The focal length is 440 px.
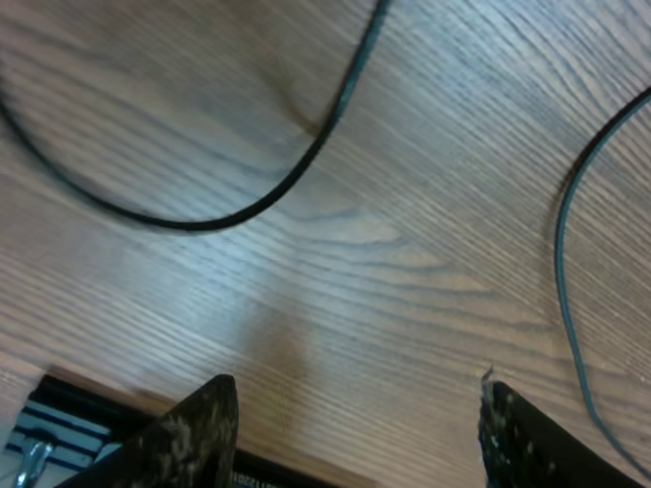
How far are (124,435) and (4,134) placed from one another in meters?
0.181

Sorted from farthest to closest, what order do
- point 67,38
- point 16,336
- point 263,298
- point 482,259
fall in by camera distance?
point 16,336 → point 263,298 → point 482,259 → point 67,38

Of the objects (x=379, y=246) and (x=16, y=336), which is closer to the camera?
(x=379, y=246)

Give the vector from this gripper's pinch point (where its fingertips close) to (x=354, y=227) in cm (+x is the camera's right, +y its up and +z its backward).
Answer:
(0.8, 4.3, -13.2)

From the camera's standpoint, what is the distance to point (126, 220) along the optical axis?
23.3 centimetres

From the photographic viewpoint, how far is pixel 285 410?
300 mm

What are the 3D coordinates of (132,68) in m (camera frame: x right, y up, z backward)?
(-0.082, 0.075, -0.195)

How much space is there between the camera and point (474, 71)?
0.185m

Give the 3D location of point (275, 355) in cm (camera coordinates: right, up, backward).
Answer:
(-3.0, -6.9, -27.5)

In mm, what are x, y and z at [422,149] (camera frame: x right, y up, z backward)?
(46, 44, -204)

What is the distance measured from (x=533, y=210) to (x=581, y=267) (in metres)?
0.048

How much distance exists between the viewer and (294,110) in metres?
0.199

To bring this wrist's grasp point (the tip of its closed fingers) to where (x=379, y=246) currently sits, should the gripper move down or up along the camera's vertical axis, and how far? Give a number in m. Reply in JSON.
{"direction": "up", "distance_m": 0.033}

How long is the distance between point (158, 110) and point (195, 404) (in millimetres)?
162

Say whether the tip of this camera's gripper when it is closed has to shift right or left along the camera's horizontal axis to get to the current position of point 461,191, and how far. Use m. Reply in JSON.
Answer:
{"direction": "right", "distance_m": 0.060}

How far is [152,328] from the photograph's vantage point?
0.270m

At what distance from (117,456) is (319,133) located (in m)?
0.164

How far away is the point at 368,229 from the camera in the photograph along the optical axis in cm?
22.7

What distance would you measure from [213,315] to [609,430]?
285 mm

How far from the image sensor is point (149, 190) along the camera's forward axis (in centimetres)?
22.4

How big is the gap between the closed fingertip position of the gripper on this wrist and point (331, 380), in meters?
0.197

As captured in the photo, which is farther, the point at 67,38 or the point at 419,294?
the point at 419,294

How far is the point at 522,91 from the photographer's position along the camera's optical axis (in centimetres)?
18.8

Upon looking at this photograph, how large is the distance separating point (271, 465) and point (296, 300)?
6.11 inches

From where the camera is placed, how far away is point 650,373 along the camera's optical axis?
267 millimetres

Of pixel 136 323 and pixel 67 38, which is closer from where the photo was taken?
pixel 67 38

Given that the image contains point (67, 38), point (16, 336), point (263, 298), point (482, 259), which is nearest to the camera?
point (67, 38)
